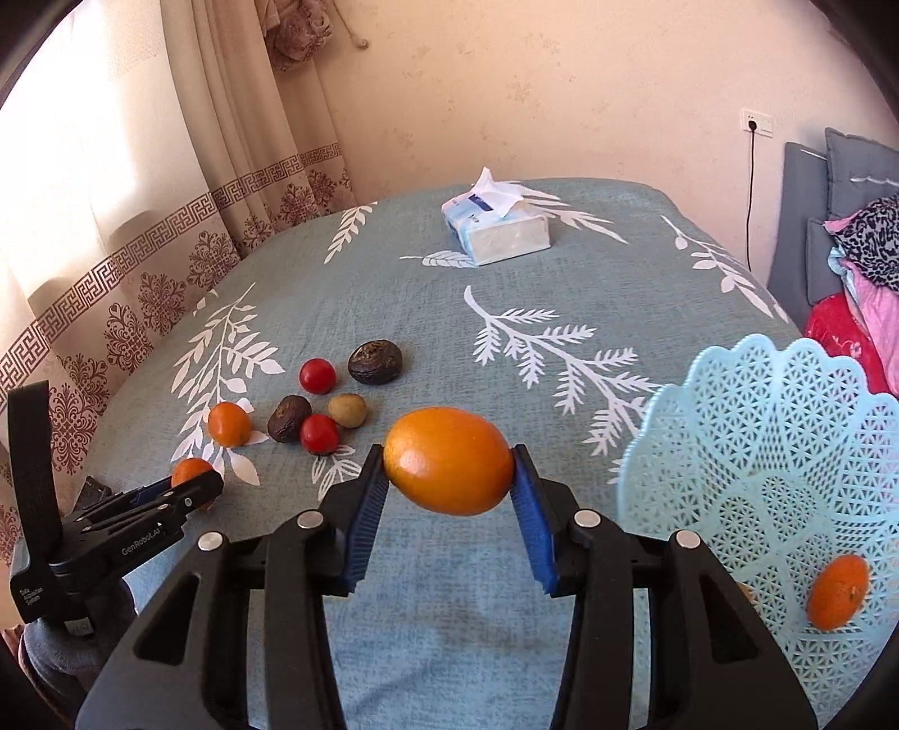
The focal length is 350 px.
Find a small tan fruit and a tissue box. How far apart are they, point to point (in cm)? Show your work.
Small tan fruit: pixel (348, 409), depth ≈ 22.3 cm
Tissue box: pixel (491, 237), depth ≈ 33.8 cm
Difference across the image ≈ 19.8 cm
Depth difference = 33.8 − 22.3 = 11.5 cm
Straight-line distance = √(difference across the image² + depth difference²) = √(19.8² + 11.5²) = 22.9 cm
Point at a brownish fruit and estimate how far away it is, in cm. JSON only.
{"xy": [295, 409], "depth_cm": 22.7}
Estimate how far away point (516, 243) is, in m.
0.346
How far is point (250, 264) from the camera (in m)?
0.539
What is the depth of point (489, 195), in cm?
36.7
